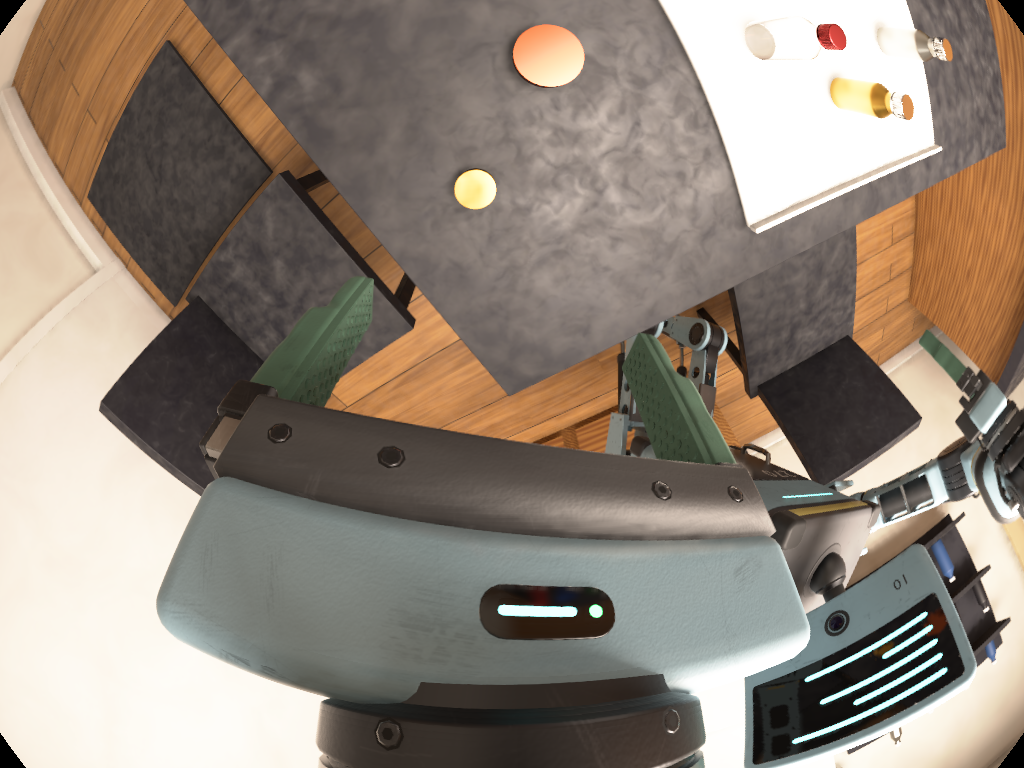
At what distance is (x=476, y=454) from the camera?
0.210 ft

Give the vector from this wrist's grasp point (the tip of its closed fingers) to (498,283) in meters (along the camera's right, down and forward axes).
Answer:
(-0.016, -0.110, 0.338)

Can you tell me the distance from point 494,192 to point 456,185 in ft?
0.147

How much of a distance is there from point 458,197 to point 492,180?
4.4 centimetres

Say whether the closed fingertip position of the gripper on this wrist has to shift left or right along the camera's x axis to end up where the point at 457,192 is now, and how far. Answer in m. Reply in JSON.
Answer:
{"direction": "left", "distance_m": 0.061}

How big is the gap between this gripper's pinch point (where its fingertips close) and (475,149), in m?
0.332

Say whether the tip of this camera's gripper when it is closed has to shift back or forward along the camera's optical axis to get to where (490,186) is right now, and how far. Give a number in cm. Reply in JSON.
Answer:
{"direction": "forward", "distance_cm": 23.7}

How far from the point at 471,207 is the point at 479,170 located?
4.6 centimetres

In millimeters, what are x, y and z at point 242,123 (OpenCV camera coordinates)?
(-909, -879, 806)

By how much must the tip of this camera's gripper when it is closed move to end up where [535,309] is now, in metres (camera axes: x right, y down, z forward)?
(0.035, -0.080, 0.367)

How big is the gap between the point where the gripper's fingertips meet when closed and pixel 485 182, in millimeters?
313

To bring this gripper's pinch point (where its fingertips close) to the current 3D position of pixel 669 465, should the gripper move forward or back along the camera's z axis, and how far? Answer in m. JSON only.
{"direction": "back", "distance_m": 0.078}

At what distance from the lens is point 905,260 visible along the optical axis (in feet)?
3.854

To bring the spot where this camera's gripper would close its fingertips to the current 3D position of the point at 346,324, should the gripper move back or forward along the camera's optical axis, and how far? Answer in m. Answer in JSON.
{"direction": "back", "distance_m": 0.037}

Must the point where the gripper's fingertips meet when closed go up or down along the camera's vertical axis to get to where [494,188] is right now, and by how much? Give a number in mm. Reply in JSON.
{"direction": "up", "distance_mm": 201}

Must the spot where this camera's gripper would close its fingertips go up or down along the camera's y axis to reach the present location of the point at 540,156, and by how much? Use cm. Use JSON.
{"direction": "up", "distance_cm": 24.1}

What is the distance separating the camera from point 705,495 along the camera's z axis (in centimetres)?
6.8

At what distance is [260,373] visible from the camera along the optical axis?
0.081 metres

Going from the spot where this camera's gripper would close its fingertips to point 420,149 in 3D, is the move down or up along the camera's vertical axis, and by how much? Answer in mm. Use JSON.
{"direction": "up", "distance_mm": 247}

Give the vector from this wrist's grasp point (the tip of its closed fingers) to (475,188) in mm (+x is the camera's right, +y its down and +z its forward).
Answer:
(-40, -201, 238)
